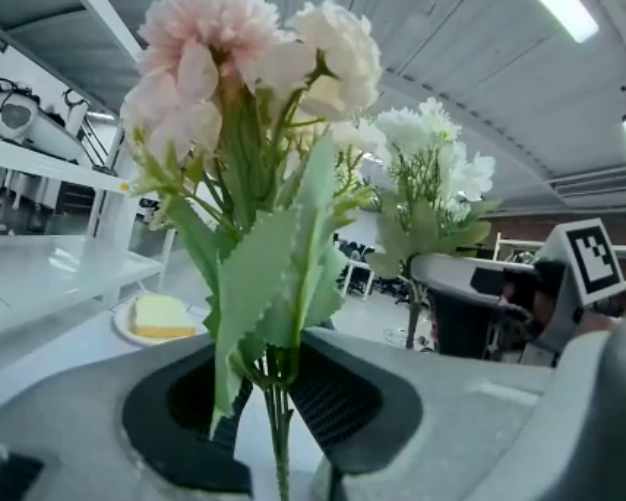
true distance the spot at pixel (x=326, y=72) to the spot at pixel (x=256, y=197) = 6.2 cm
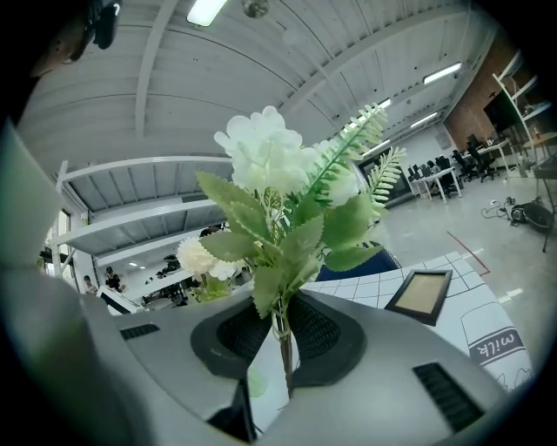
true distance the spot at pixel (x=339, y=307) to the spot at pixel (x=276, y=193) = 8.8 cm
